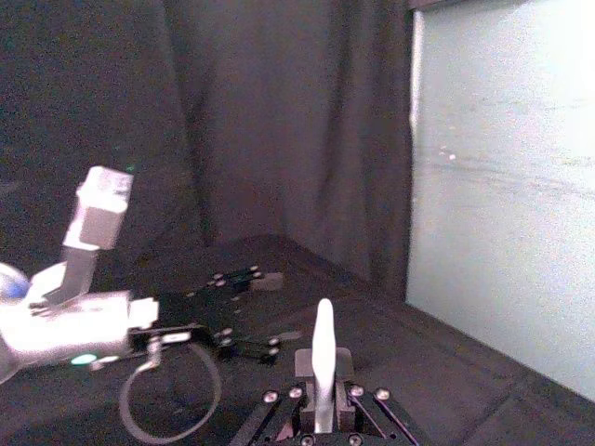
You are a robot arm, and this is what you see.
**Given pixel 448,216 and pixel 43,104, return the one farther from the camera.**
Pixel 448,216.

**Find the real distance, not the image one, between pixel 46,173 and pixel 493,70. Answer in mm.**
Approx. 831 mm.

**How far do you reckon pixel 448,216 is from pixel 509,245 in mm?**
Approx. 139 mm.

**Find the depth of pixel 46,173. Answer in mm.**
Approx. 645 mm.

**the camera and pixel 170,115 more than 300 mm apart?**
Yes.

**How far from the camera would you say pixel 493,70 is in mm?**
Approx. 668 mm.

